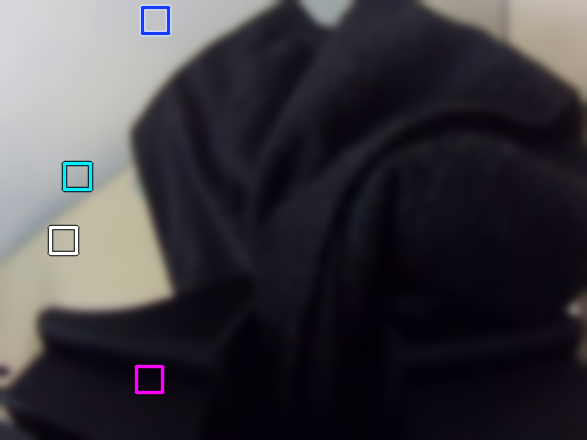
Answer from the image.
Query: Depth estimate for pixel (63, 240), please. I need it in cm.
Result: 58.1 cm
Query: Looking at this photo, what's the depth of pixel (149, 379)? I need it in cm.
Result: 4.0 cm
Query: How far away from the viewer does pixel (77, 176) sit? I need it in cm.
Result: 58.4 cm
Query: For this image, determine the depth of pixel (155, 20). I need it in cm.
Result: 36.8 cm
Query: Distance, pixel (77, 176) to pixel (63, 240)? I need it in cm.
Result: 13.4 cm
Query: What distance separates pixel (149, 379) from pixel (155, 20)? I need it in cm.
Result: 46.1 cm
